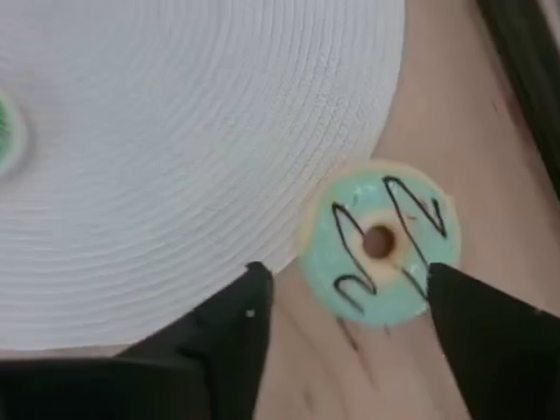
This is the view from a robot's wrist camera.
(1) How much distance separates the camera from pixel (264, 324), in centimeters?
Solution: 9.7
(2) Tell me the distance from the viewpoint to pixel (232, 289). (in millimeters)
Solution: 88
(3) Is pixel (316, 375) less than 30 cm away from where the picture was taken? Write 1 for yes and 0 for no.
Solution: 1
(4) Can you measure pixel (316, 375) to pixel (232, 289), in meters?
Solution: 0.133
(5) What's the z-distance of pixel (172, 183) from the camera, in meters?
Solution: 0.194
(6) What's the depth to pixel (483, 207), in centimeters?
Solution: 19.8
